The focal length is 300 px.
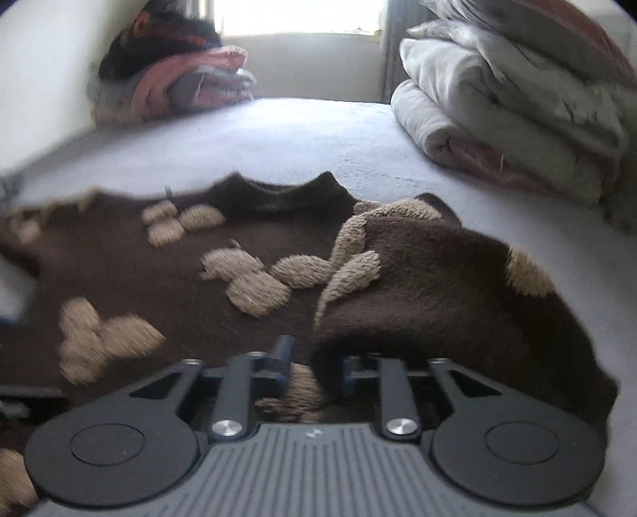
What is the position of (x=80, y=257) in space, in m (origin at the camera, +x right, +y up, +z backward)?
(-0.230, 0.012, -0.224)

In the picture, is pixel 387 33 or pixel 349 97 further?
pixel 349 97

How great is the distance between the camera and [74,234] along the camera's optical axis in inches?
9.86

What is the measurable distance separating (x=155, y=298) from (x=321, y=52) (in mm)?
2357

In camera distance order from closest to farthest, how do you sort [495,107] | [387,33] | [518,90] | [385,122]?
1. [518,90]
2. [495,107]
3. [385,122]
4. [387,33]

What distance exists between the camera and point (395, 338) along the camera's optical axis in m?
0.120

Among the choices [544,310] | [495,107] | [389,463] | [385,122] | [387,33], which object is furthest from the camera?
[387,33]

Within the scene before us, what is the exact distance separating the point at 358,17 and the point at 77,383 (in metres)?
2.674

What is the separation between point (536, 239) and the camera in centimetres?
30.1

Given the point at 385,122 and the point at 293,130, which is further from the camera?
the point at 385,122

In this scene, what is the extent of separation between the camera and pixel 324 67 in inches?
74.70

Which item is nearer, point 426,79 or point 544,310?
point 544,310

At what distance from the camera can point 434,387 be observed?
0.248ft

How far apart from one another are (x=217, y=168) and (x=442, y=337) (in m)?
0.429

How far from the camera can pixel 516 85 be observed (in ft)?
1.051

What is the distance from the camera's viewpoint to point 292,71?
1954 millimetres

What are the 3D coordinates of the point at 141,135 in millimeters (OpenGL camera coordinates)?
(-518, 402, -710)

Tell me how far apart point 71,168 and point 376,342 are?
0.802 meters

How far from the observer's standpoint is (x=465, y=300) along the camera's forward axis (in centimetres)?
13.3

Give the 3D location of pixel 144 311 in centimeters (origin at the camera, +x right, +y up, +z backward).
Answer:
(-12.1, -3.0, -18.6)

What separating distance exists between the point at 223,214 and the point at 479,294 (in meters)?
0.245

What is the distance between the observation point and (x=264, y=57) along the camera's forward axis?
6.259 ft

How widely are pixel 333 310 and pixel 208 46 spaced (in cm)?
124.6
